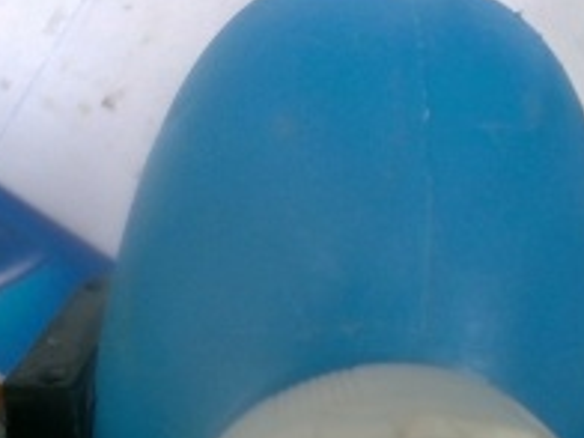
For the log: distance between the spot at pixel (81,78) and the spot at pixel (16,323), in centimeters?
They're about 15.8 centimeters apart.
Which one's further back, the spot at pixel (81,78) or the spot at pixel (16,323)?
I think the spot at pixel (81,78).
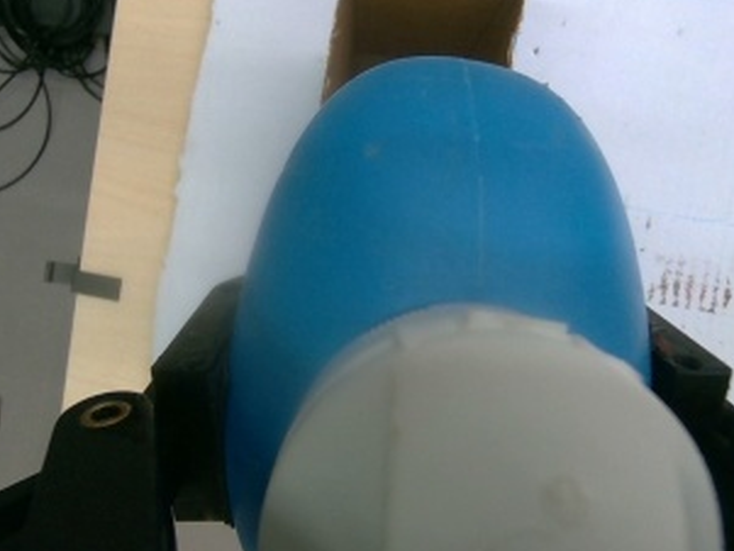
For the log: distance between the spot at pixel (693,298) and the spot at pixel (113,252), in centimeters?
They're about 51.7 centimeters apart.
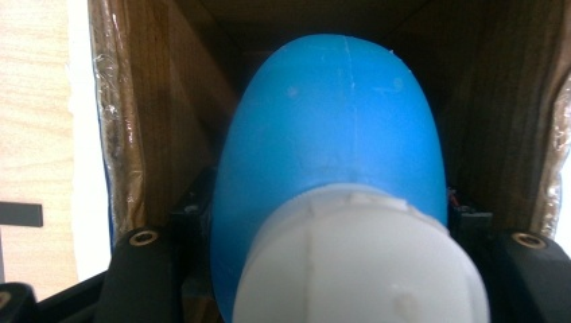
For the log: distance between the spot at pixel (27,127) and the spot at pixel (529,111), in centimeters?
They're about 33.2 centimeters apart.
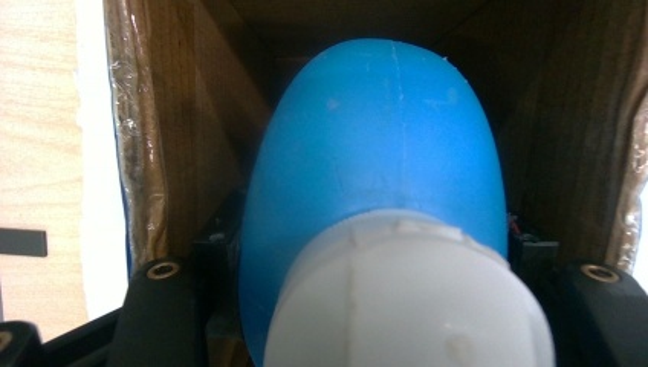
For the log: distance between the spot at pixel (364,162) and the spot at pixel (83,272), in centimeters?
They're about 27.0 centimeters apart.
